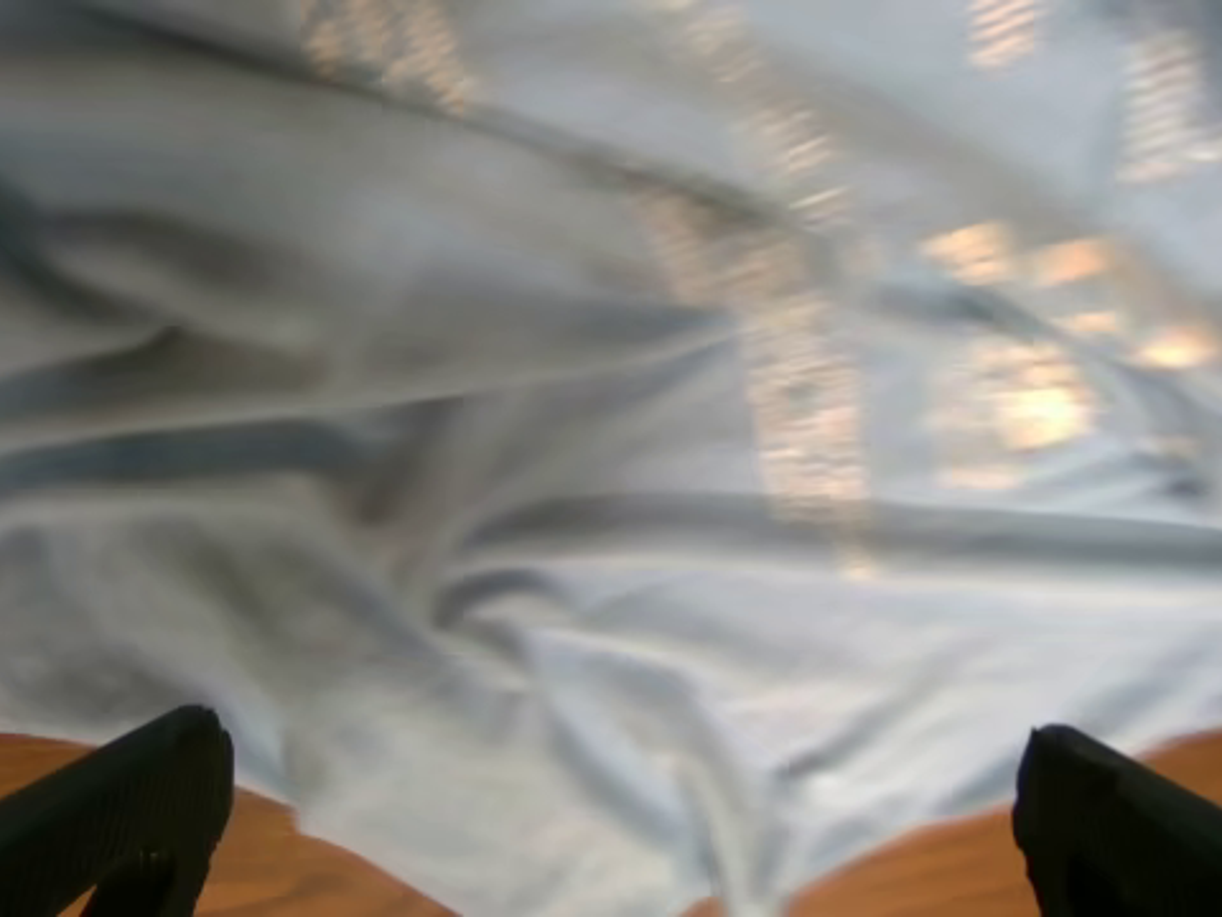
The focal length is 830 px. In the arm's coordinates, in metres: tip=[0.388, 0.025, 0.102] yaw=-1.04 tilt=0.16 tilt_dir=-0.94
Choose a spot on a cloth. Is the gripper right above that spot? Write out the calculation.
Cloth: pixel (668, 406)
Where the gripper would land: (551, 409)
Error right in the image ≈ 0.027 m
Error up in the image ≈ -0.001 m
Image right, in the arm's axes = (cos(yaw), sin(yaw)) = (cos(-1.04), sin(-1.04)) = (0.506, -0.862)
Image up, in the arm's axes = (-sin(yaw), cos(yaw)) = (0.862, 0.506)
Move = error right · image right + error up · image up = 0.027 · (0.506, -0.862) + (-0.001) · (0.862, 0.506) = (0.013, -0.024) m
Target = tip + move = (0.388, 0.025) + (0.013, -0.024) = (0.401, 0.001) m
Length of the move = √(0.013² + (-0.024)²) = 0.027 m
Lined up (within 0.02 m)? 0.027 ≥ 0.02, so no
